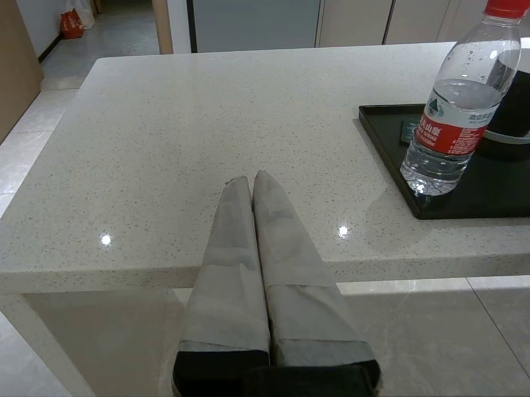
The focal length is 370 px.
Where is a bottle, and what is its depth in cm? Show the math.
Location: (457, 108)
Opposite edges: (435, 78), (495, 110)
Apparent size = √((495 − 435)² + (110 − 78)²) = 68 px
True size ≈ 6.4 cm
Distance = focal length × true size ÷ apparent size = 370 × 6.4 ÷ 68 = 34.8 cm
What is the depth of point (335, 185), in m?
0.469
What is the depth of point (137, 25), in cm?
405.3
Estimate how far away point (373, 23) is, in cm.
186.3
